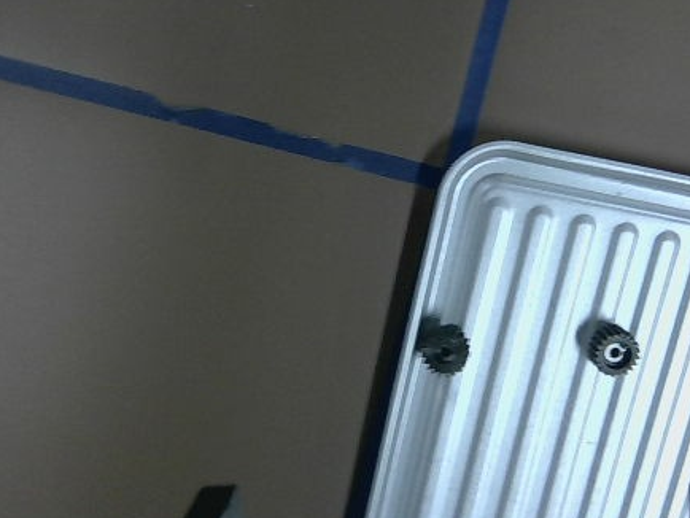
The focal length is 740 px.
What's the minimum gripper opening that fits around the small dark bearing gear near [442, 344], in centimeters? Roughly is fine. 2
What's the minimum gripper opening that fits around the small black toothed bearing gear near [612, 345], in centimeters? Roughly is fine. 2
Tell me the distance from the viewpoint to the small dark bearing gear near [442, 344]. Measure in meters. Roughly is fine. 0.33
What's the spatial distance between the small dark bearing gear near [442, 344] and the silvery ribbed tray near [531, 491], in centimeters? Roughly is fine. 9
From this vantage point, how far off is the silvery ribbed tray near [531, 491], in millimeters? 359
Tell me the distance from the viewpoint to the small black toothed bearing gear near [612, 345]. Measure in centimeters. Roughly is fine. 34
